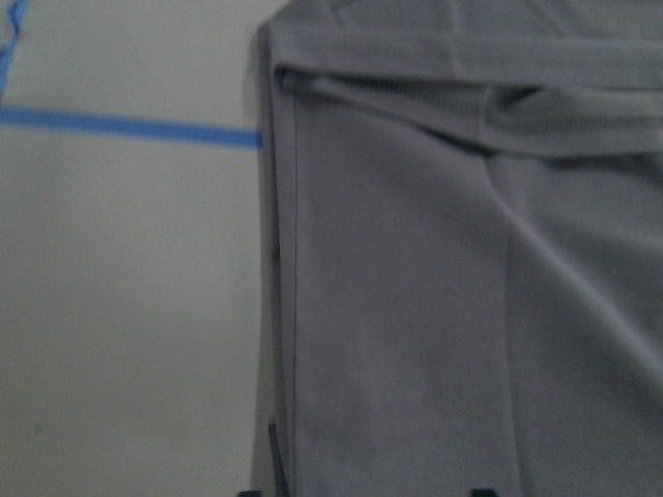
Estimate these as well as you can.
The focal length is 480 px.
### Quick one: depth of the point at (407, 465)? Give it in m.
0.211

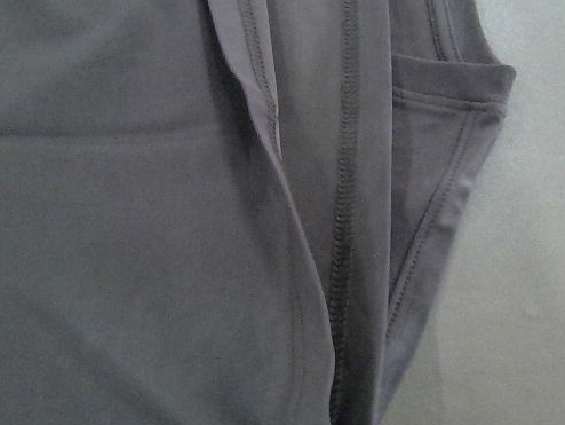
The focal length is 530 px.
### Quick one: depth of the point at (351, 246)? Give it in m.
0.195

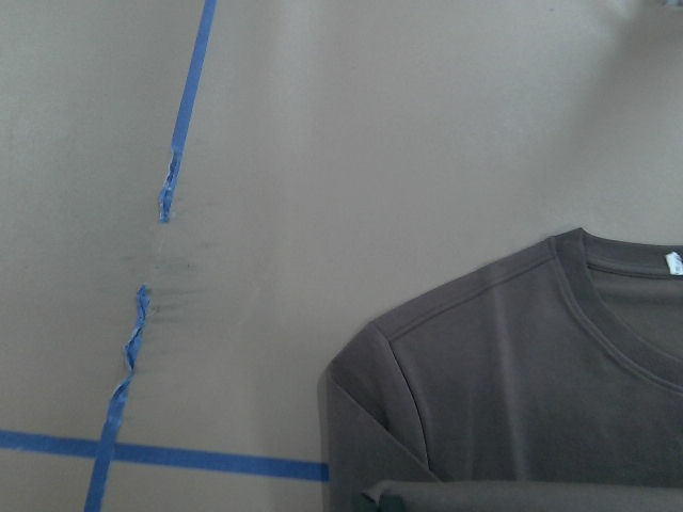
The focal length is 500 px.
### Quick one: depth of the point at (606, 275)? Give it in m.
0.328

